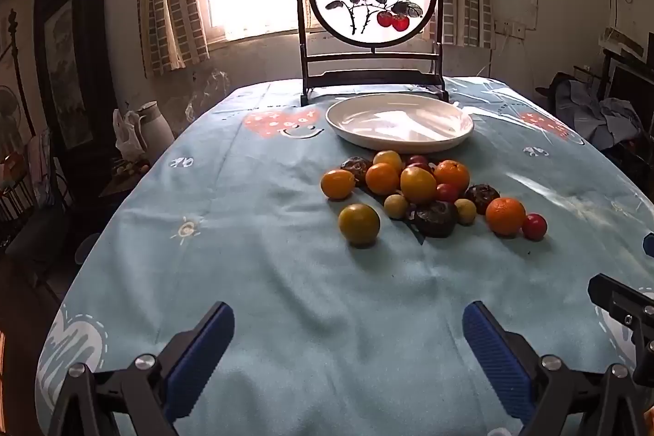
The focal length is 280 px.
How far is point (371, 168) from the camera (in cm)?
32.6
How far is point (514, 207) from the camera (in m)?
0.256
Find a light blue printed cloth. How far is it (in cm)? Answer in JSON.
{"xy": [348, 396], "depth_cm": 15.6}
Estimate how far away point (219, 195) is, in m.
0.343
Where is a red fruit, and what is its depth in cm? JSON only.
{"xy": [535, 224], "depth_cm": 25.4}
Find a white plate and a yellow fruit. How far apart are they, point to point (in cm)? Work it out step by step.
White plate: pixel (402, 122), depth ≈ 48.7 cm
Yellow fruit: pixel (359, 222), depth ≈ 25.7 cm
Offset in the image plane ≈ 20.3 cm
Depth offset = 48.7 − 25.7 = 23.0 cm
Total distance = √(offset in the image plane² + depth offset²) = √(20.3² + 23.0²) = 30.7 cm
